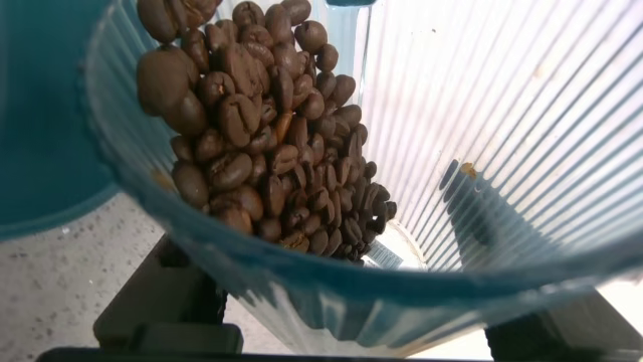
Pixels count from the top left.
What's the distance to the spot at pixel (112,268) from the camera position? Use a full sentence. -> Looking through the camera, the spot at pixel (112,268) is about 209 mm away.
What's the distance to the spot at pixel (62,200) from the camera position? Use a full sentence. -> Looking through the camera, the spot at pixel (62,200) is about 115 mm away.
What's the distance to the spot at pixel (131,215) from the camera position? Use a full sentence. -> Looking through the camera, the spot at pixel (131,215) is about 225 mm away.
What's the distance to the spot at pixel (48,208) from the camera position? Use a full sentence. -> Looking through the camera, the spot at pixel (48,208) is about 111 mm away.
What's the distance to the spot at pixel (105,232) from the camera position? Use a full sentence. -> Looking through the camera, the spot at pixel (105,232) is about 207 mm away.
What's the distance to the spot at pixel (23,18) from the camera position? Use a full sentence. -> Looking through the camera, the spot at pixel (23,18) is about 153 mm away.
Report the depth value at the spot at pixel (76,279). Use a full sentence. -> By my estimate, the spot at pixel (76,279) is 189 mm from the camera.
Find the distance between the spot at pixel (23,18) and the spot at pixel (48,208). Use a full sentence. -> The spot at pixel (48,208) lies at a distance from the spot at pixel (23,18) of about 108 mm.
